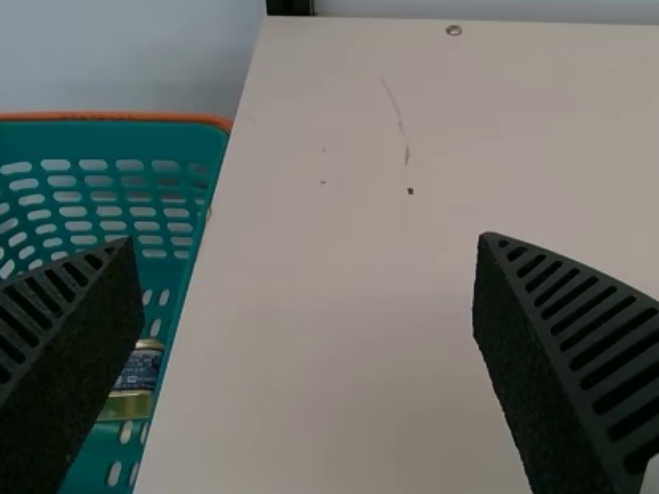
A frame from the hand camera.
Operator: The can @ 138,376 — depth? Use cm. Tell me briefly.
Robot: Measured from the camera, the can @ 138,376 is 51.7 centimeters away.
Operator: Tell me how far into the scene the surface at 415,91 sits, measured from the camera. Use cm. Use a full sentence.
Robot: Measured from the camera, the surface at 415,91 is 48.1 centimeters away.
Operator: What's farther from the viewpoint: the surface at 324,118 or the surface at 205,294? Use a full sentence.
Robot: Comparing the surface at 324,118 with the surface at 205,294, the object at greater depth is the surface at 324,118.
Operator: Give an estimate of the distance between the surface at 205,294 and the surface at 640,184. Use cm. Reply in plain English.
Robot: Straight-line distance, the surface at 205,294 to the surface at 640,184: 29.1 centimeters.
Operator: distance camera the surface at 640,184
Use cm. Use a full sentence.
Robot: Measured from the camera, the surface at 640,184 is 40.7 centimeters away.
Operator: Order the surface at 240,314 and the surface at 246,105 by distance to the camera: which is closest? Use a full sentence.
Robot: Between the surface at 240,314 and the surface at 246,105, the one closer to the camera is the surface at 240,314.
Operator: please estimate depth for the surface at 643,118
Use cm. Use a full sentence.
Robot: The surface at 643,118 lies at roughly 45.3 centimeters from the camera.
